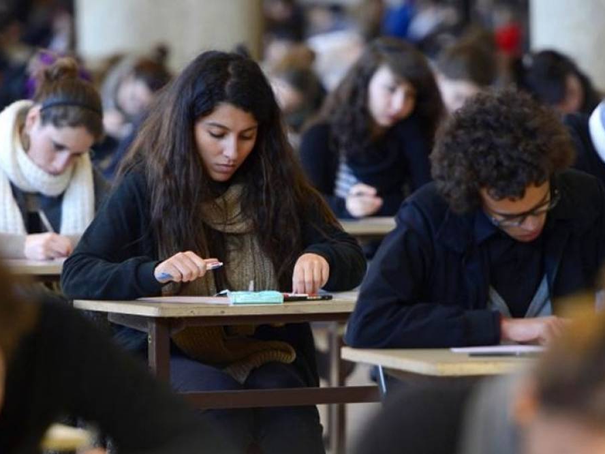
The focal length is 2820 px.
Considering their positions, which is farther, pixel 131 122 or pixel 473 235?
pixel 131 122

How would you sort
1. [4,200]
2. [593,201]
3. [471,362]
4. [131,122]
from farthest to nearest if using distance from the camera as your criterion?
1. [131,122]
2. [4,200]
3. [593,201]
4. [471,362]

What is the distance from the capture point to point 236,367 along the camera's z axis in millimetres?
7534

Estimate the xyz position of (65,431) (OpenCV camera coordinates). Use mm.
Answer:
(-377, 324, 4474)

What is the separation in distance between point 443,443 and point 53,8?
3009 centimetres

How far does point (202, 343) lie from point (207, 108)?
66 centimetres

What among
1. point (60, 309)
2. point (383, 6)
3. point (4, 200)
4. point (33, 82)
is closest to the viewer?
point (60, 309)

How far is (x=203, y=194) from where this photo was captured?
7710 millimetres

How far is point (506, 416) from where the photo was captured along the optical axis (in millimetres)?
2662

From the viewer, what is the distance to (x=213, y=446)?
4052 millimetres

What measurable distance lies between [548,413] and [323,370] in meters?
8.74

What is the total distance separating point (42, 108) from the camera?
9.46 m

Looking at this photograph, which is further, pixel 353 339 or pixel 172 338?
pixel 172 338

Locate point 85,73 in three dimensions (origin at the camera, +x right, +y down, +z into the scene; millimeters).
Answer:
(-920, -648, 11947)

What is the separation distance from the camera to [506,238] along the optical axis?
668 cm

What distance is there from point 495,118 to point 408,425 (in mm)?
3006

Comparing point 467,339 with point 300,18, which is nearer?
point 467,339

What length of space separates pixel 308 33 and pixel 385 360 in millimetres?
27224

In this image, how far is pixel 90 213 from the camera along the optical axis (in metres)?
9.62

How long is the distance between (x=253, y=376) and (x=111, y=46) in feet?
42.5

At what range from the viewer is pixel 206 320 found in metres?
7.04

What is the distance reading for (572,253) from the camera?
22.3 ft

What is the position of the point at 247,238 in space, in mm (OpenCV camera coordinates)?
(-152, 31, 7809)
